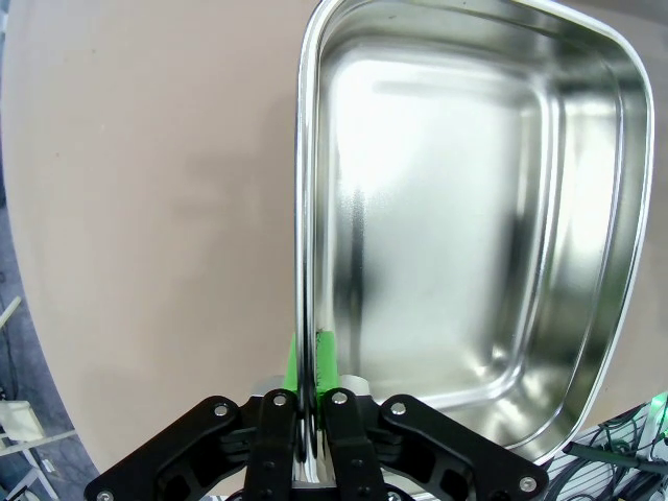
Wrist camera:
- camera range gap the surface at [641, 360] over the surface at [197, 423]: 232 mm.
- the surface at [127, 318] distance from the surface at [641, 360]: 550 mm.
- the surface at [426, 445] to the surface at [166, 132] dist: 282 mm.
- the surface at [426, 445] or the surface at [166, 132] nearer camera: The surface at [426, 445].
- 3D dist the surface at [29, 290] to the surface at [197, 423]: 339 mm.
- viewer distance to the surface at [29, 290]: 296 mm.
- camera depth of the surface at [127, 318]: 302 mm.
- the surface at [263, 319] depth (from camera): 304 mm.
